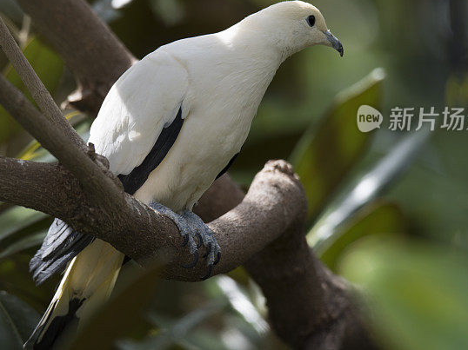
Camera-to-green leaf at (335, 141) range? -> 901 millimetres
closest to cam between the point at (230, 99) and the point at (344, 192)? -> the point at (230, 99)
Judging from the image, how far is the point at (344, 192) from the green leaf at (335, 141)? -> 74 millimetres
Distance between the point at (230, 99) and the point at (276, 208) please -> 106 millimetres
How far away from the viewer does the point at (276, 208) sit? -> 772 millimetres
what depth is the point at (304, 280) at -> 843 millimetres
